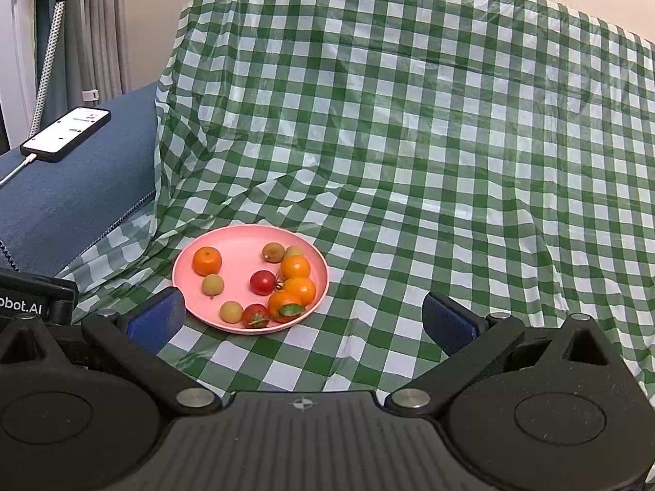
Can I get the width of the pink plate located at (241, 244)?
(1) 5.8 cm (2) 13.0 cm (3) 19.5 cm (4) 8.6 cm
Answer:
(3) 19.5 cm
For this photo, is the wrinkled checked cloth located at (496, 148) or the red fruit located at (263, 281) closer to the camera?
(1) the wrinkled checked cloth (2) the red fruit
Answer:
(2) the red fruit
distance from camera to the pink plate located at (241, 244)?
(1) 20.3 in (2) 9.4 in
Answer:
(1) 20.3 in
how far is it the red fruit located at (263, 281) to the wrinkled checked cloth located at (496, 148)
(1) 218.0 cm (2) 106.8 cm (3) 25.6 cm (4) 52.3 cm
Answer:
(4) 52.3 cm
